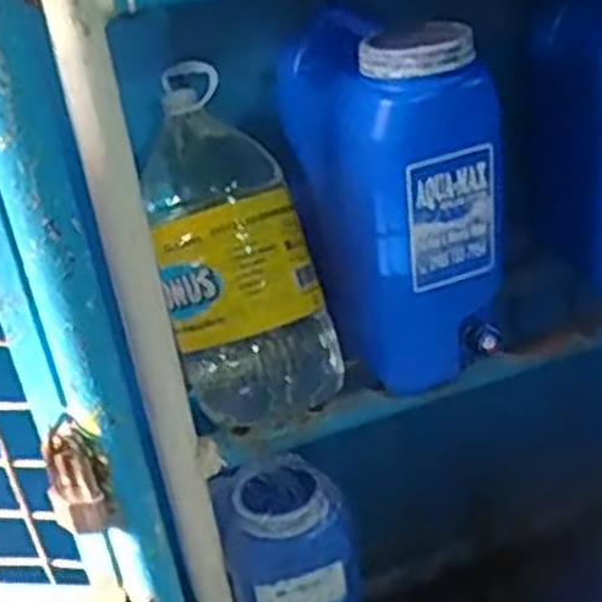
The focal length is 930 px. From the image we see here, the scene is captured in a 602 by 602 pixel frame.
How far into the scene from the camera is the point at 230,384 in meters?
1.152

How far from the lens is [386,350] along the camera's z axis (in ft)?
3.867

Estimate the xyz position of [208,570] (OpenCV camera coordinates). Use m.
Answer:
(-0.124, 0.362, 1.233)

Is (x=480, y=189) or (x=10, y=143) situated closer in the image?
(x=10, y=143)

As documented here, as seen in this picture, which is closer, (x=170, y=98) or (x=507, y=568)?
(x=170, y=98)

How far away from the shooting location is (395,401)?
116.9cm

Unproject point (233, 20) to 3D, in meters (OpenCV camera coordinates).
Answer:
(-0.092, -0.383, 1.286)

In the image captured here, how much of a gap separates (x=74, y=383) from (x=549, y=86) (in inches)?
31.53

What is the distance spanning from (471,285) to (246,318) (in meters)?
0.274

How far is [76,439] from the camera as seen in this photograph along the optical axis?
0.650 m

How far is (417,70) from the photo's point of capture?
0.953 meters

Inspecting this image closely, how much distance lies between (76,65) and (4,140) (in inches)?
14.15

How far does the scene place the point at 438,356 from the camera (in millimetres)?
1158

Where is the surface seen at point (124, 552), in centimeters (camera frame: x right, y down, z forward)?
(-14.1, 20.1, 73.6)

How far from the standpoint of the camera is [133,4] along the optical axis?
87.1 centimetres

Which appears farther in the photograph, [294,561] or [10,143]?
[294,561]

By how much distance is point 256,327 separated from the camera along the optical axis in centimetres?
113.1

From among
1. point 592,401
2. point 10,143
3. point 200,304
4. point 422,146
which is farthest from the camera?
point 592,401

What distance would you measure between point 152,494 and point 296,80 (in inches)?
24.79

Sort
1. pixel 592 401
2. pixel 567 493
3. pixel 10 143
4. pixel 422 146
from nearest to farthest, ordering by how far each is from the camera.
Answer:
pixel 10 143 → pixel 422 146 → pixel 592 401 → pixel 567 493

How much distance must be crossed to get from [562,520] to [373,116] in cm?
115.5

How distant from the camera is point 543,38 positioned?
115.9cm

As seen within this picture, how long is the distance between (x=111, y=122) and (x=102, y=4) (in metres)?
0.107
